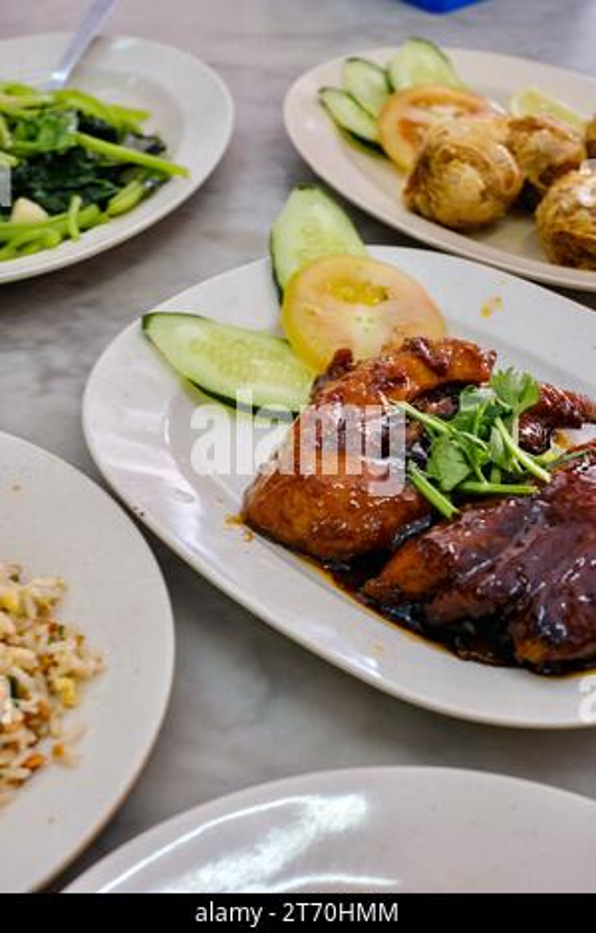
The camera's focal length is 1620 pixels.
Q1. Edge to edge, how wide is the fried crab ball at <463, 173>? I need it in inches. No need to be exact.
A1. 2

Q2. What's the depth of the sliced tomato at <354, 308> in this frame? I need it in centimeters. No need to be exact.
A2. 66

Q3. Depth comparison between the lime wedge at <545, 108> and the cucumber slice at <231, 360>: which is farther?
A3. lime wedge

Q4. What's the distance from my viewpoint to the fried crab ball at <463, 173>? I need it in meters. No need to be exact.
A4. 0.72

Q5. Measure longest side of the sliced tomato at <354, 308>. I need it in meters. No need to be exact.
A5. 0.06

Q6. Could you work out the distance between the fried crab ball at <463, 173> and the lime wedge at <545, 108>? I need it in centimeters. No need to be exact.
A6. 12

